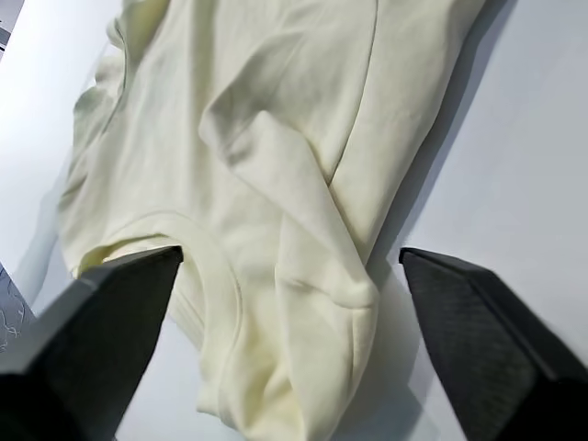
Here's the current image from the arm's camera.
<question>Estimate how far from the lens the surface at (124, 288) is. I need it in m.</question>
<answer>about 0.069 m</answer>
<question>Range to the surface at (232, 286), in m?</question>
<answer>about 0.144 m</answer>
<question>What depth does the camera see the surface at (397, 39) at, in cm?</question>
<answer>about 11.1 cm</answer>
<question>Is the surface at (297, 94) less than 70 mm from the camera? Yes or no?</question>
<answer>no</answer>
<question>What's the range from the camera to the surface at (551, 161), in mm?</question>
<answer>about 90 mm</answer>
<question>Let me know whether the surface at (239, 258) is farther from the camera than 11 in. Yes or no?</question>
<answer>no</answer>
